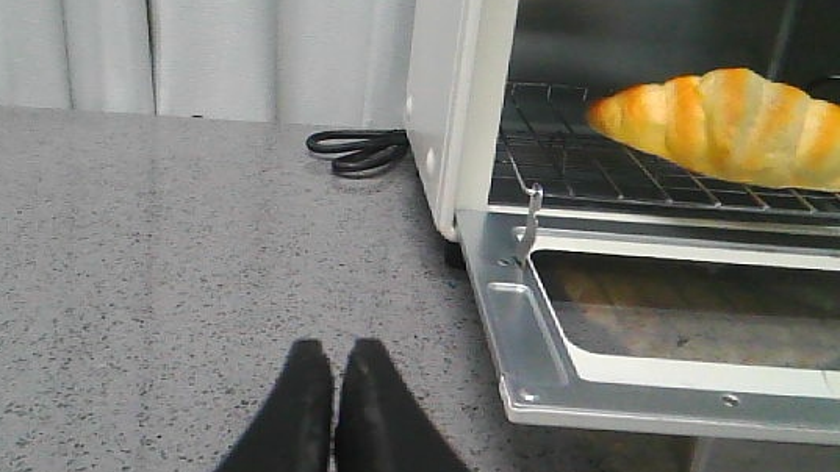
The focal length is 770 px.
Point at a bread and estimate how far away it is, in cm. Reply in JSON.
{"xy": [734, 125], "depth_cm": 36.8}
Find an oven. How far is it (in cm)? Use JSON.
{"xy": [657, 297], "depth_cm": 42.5}
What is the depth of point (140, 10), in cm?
65.1
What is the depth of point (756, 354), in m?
0.380
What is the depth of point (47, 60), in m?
0.665
